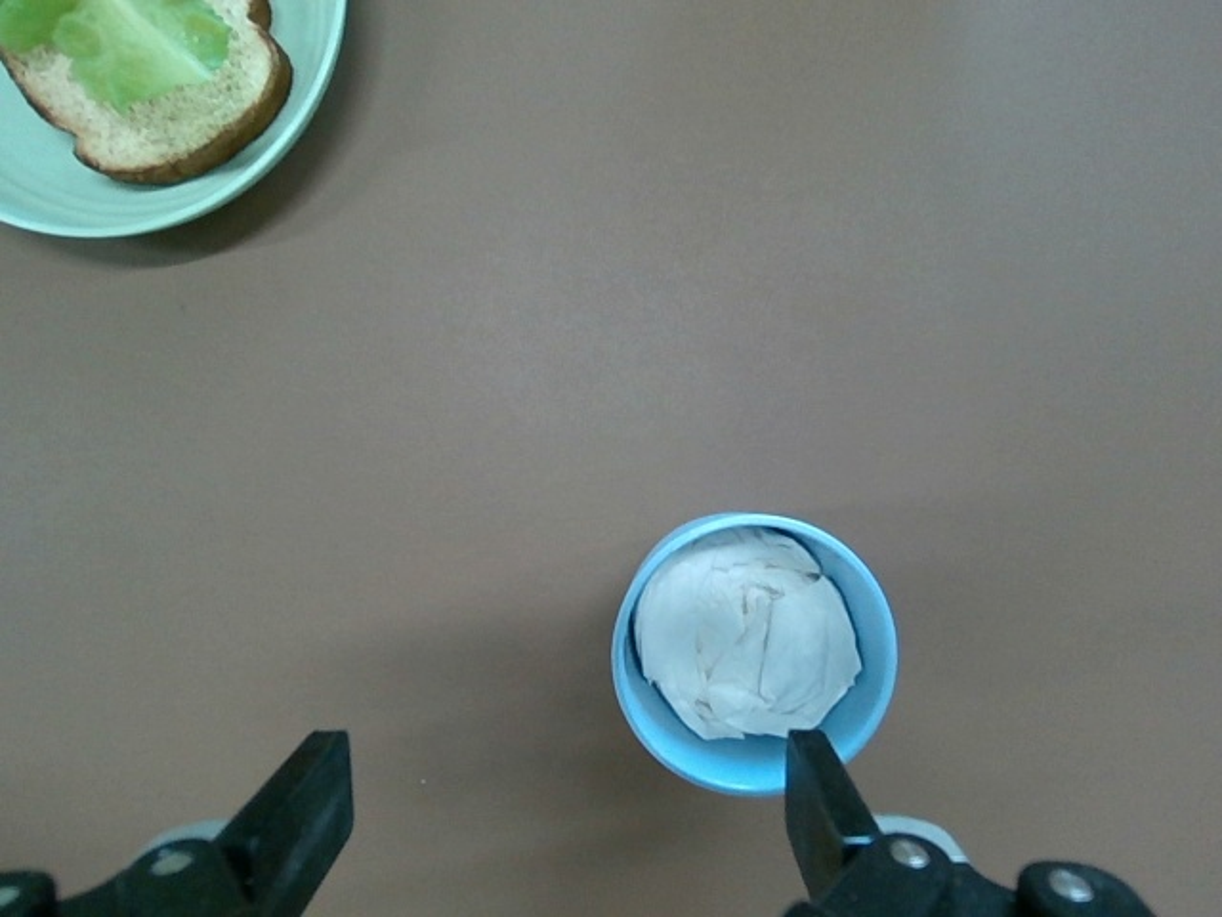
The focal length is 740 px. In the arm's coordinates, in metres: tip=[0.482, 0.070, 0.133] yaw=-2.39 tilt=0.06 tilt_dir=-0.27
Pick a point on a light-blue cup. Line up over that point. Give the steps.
Light-blue cup: pixel (728, 765)
Where the gripper would land: (603, 605)
Gap right in the picture ~ 0.041 m
Gap up in the picture ~ -0.027 m
Picture right, in the arm's axes = (cos(yaw), sin(yaw)) = (cos(-2.39), sin(-2.39)) = (-0.731, -0.683)
Picture up, in the arm's axes = (-sin(yaw), cos(yaw)) = (0.683, -0.731)
Move = gap right * picture right + gap up * picture up = 0.041 * (-0.731, -0.683) + (-0.027) * (0.683, -0.731) = (-0.048, -0.008) m
Goal = tip + move = (0.482, 0.070) + (-0.048, -0.008) = (0.434, 0.062) m
Distance to move = sqrt((-0.048)**2 + (-0.008)**2) = 0.049 m
Lined up to begin with (within 0.02 m)? 0.049 >= 0.02, so no
